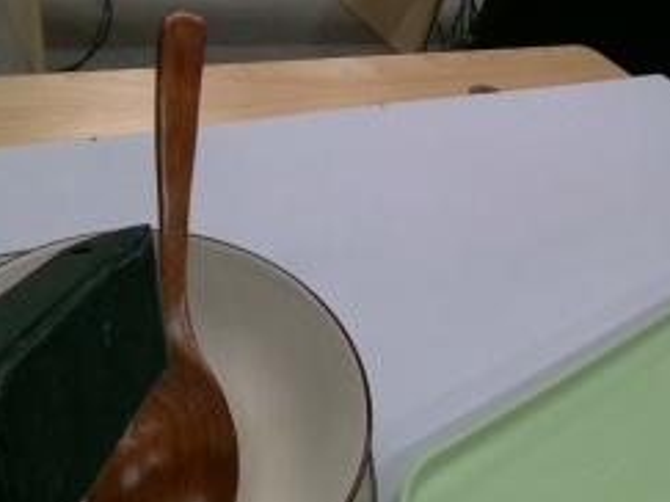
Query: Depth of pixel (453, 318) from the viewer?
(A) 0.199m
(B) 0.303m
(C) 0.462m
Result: B
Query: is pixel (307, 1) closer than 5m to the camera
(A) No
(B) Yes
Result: B
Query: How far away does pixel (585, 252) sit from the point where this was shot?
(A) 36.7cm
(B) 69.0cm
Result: A
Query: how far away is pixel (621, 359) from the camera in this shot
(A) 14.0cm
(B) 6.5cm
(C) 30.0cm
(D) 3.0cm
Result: C
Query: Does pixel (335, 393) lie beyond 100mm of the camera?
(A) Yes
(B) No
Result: A
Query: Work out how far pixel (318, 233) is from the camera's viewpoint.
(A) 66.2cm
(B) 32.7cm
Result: B
